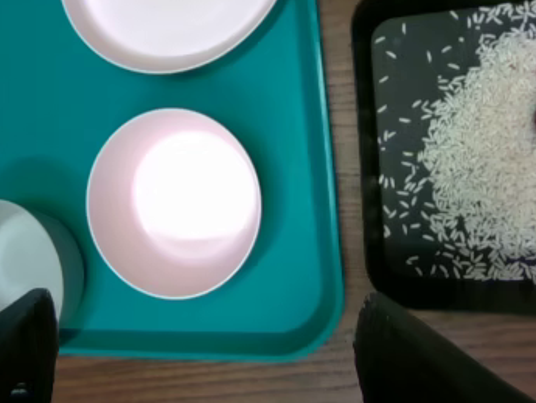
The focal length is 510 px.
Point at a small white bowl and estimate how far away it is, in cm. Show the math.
Position in the image: (174, 206)
Edges: (174, 109), (174, 297)
Size in pixels = 297 - 109 = 188 px
Actual size ~ 12.3 cm
Depth = focal length * actual size / size in pixels = 510 * 12.3 / 188 = 33.4 cm
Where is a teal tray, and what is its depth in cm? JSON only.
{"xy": [47, 98], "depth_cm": 41.5}
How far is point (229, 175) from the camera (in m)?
0.344
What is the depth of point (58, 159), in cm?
40.7
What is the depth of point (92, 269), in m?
0.389
